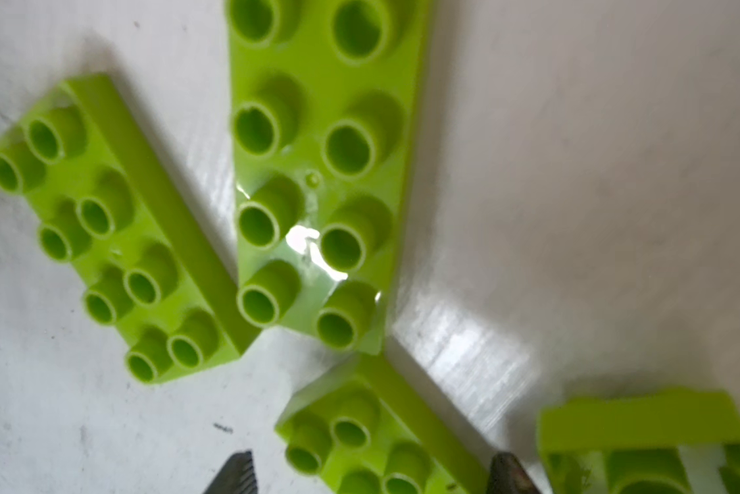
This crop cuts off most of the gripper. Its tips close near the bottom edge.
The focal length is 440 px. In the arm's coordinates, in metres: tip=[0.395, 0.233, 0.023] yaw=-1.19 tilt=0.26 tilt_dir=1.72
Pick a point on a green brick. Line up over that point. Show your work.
Green brick: at (75, 156)
Where the gripper would land: (377, 479)
Offset right in the image ≈ -0.063 m
Offset up in the image ≈ 0.062 m
Image right, in the arm's axes = (cos(yaw), sin(yaw)) = (cos(-1.19), sin(-1.19)) = (0.372, -0.928)
Image up, in the arm's axes = (-sin(yaw), cos(yaw)) = (0.928, 0.372)
Move = offset right × image right + offset up × image up = -0.063 × (0.372, -0.928) + 0.062 × (0.928, 0.372) = (0.034, 0.082) m
New position = tip + move = (0.395, 0.233) + (0.034, 0.082) = (0.429, 0.315) m
Distance to move = √(0.034² + 0.082²) = 0.089 m
Lined up before the move (within 0.02 m)? 0.089 ≥ 0.02, so no
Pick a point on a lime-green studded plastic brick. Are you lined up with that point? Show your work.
Lime-green studded plastic brick: at (329, 22)
Where the gripper would land: (377, 479)
Offset right in the image ≈ -0.007 m
Offset up in the image ≈ 0.085 m
Image right, in the arm's axes = (cos(yaw), sin(yaw)) = (cos(-1.19), sin(-1.19)) = (0.372, -0.928)
Image up, in the arm's axes = (-sin(yaw), cos(yaw)) = (0.928, 0.372)
Move = offset right × image right + offset up × image up = -0.007 × (0.372, -0.928) + 0.085 × (0.928, 0.372) = (0.076, 0.038) m
New position = tip + move = (0.395, 0.233) + (0.076, 0.038) = (0.471, 0.271) m
Distance to move = √(0.076² + 0.038²) = 0.085 m
Lined up (within 0.02 m)? 0.085 ≥ 0.02, so no
